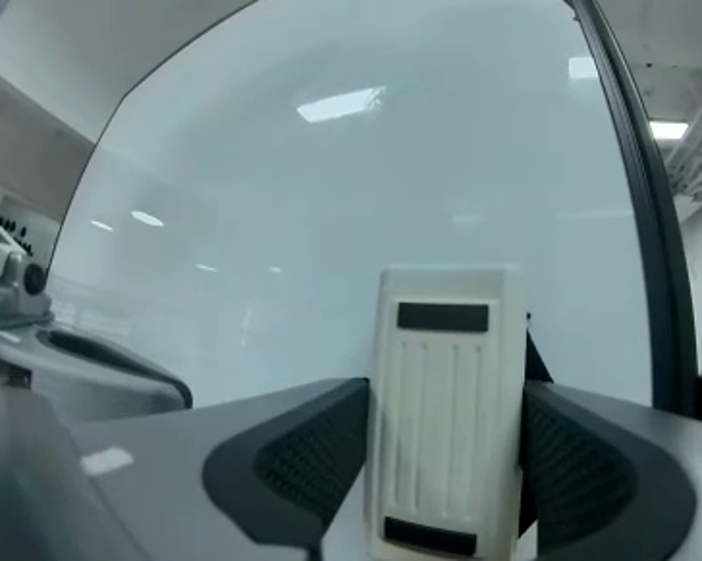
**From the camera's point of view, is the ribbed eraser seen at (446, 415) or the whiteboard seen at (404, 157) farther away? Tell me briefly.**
I think the whiteboard.

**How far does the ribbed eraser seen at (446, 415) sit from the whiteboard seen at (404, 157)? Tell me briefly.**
It's about 0.166 meters.

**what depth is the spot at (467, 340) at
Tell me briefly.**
Approximately 0.091 meters.

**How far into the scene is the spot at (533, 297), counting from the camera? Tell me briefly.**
About 0.131 meters from the camera.

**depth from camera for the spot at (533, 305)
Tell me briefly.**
Maybe 0.130 meters.

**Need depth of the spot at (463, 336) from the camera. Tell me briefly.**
Roughly 0.092 meters.

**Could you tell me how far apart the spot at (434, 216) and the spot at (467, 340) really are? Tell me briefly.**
It comes to 0.098 meters.

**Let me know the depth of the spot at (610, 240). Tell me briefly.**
That's 0.113 meters.

